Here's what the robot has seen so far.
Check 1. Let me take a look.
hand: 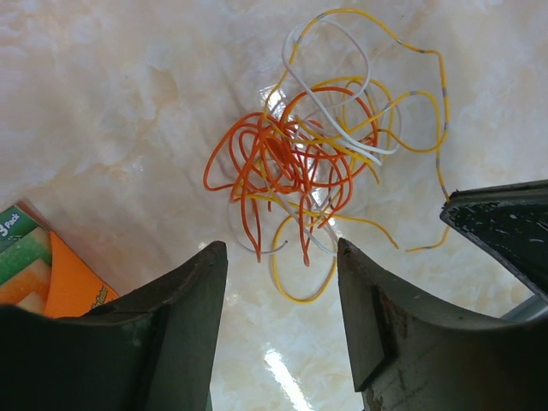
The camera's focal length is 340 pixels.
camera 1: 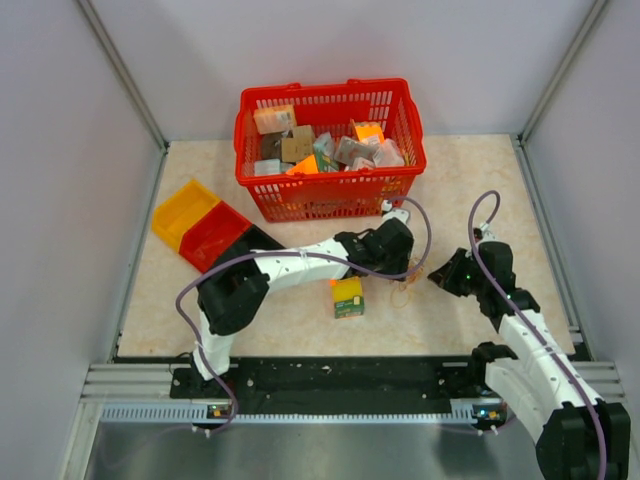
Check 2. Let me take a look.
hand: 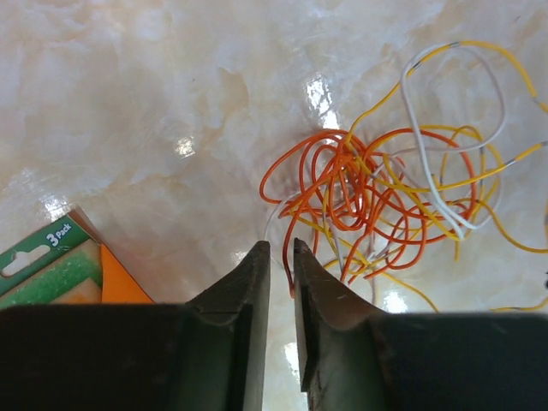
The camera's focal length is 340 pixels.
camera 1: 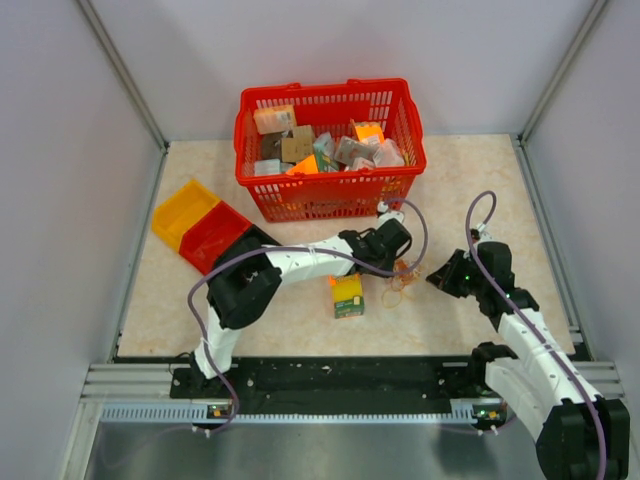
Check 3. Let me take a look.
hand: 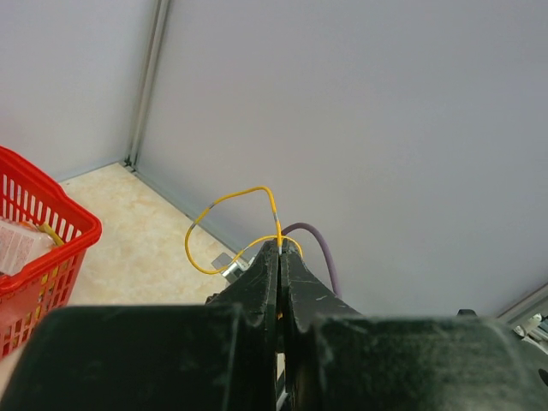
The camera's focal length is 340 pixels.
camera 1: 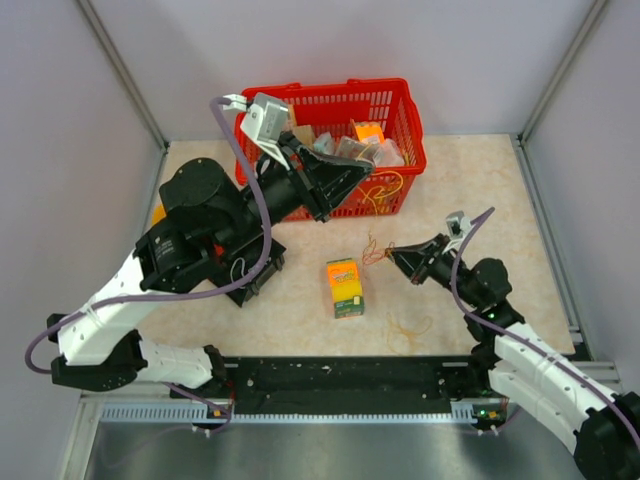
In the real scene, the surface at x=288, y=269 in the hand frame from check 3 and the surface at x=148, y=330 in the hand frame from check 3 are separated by 7.6 centimeters, point to point.
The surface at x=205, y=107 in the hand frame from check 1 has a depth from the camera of 18.6 centimeters.
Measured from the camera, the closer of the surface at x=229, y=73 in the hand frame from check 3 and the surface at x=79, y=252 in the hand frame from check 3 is the surface at x=79, y=252 in the hand frame from check 3.
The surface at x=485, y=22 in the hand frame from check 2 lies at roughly 16.7 centimeters from the camera.
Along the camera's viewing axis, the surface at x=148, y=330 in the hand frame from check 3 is 3.3 centimeters out.
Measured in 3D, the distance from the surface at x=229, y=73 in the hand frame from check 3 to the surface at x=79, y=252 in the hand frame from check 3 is 51.1 centimeters.
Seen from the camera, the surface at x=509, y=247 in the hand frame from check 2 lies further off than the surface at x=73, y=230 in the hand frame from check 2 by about 4.9 centimeters.
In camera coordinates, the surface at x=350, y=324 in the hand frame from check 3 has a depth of 3.3 centimeters.
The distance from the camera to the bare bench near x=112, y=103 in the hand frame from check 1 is 17.4 centimeters.
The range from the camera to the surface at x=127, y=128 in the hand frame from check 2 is 15.4 centimeters.
